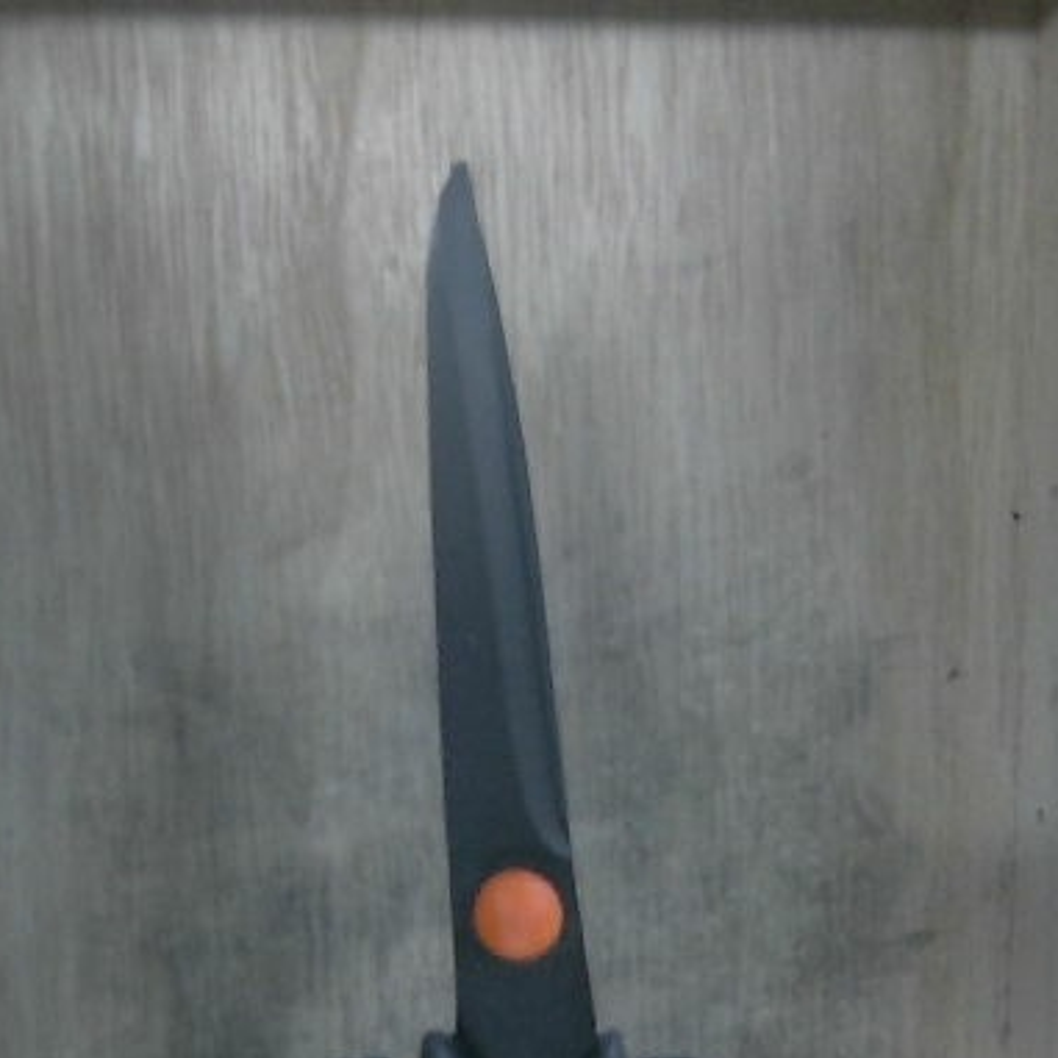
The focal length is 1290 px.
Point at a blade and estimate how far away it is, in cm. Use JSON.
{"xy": [520, 1012], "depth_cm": 14.4}
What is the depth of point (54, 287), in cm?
16.7
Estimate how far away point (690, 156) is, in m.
0.178
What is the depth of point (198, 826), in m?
0.180
